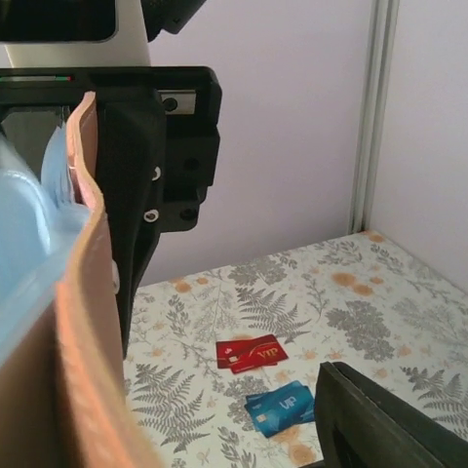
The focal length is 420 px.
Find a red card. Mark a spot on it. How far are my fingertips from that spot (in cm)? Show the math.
Where the fingertips would meet: at (184, 386), depth ≈ 9.5 cm
Red card: at (267, 353), depth ≈ 61.4 cm
Ahead = object depth − fingertip depth = 61.4 − 9.5 = 51.9 cm
Right of the fingertips ≈ 13.2 cm
Down from the fingertips ≈ 13.6 cm
Total distance = √(ahead² + right² + down²) = √(51.9² + 13.2² + 13.6²) = 55.3 cm
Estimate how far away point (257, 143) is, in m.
0.756
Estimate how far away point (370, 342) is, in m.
0.610
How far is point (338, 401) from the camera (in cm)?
8.5
